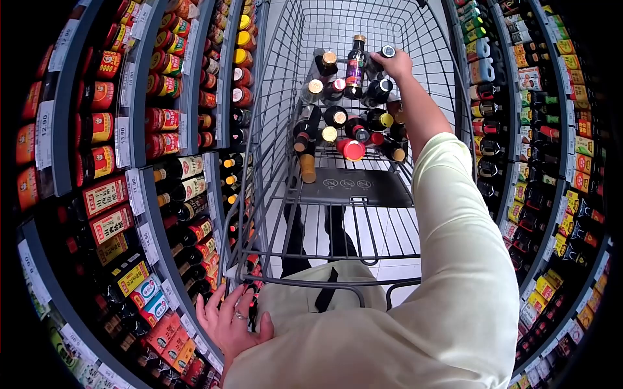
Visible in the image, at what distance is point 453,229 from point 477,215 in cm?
3.1

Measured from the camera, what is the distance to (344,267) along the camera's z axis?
0.61 m

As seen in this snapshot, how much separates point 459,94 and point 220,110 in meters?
1.35

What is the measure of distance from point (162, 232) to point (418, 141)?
21.97 inches

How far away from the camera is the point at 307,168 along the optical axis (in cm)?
47.5

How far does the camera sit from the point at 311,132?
0.54 metres

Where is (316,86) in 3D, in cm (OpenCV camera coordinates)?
(0.0, -22.4, 38.5)

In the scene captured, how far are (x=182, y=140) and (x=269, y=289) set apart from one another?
21.57 inches

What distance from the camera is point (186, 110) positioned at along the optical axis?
45.1cm

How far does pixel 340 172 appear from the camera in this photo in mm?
527

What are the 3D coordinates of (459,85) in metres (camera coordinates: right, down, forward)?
(0.929, -0.689, 0.899)

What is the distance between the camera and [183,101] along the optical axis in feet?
1.44

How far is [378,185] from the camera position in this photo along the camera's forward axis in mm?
470

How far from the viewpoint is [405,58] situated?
0.35 m

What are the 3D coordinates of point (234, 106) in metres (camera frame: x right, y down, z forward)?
(-0.376, -0.388, 0.794)

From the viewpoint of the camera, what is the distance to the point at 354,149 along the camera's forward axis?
461 millimetres
